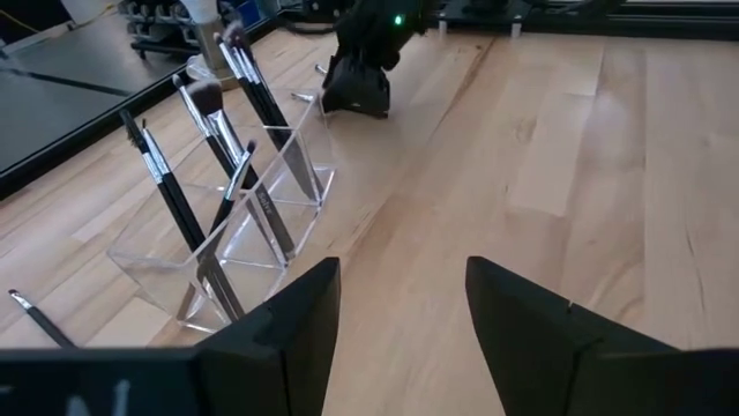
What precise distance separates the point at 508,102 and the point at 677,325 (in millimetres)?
264

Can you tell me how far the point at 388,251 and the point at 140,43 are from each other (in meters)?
3.936

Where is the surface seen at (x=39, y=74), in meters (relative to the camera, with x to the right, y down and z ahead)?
(-2.978, -1.226, 3.318)

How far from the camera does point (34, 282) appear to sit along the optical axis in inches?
11.72

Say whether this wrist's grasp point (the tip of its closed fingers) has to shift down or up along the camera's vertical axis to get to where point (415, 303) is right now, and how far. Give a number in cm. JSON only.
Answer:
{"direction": "down", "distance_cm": 4.0}

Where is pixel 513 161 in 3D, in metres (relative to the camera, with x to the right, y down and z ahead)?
(0.125, -0.045, 0.331)

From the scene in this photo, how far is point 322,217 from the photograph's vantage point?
310mm

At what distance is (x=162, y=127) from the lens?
456mm

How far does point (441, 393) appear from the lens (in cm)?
20.2

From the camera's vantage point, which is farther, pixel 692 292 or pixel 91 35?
pixel 91 35

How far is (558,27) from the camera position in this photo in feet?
1.650

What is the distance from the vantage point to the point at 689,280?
231mm

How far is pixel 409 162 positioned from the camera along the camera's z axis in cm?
34.8

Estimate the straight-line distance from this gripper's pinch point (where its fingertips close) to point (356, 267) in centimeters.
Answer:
16.3

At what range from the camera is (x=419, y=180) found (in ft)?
1.074

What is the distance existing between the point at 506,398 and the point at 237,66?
30.2cm

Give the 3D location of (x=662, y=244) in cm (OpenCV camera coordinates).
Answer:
(19.7, 2.2, 25.1)

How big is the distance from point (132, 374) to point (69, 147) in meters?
0.527

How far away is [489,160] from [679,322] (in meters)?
0.181

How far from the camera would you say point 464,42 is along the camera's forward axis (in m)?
0.525

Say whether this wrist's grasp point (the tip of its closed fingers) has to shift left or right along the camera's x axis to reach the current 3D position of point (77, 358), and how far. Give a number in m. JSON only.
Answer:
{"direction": "left", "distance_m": 0.038}

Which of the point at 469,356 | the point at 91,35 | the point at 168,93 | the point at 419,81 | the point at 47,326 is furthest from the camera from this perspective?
the point at 91,35

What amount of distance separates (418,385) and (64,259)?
1.017 ft

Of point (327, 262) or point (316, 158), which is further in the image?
point (316, 158)

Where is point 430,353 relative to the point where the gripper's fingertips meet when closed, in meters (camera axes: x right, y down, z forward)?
(0.024, 0.064, 0.109)

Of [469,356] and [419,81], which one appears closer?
[469,356]

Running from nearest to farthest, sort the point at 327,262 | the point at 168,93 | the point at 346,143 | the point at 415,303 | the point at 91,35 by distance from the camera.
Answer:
the point at 327,262 → the point at 415,303 → the point at 346,143 → the point at 168,93 → the point at 91,35
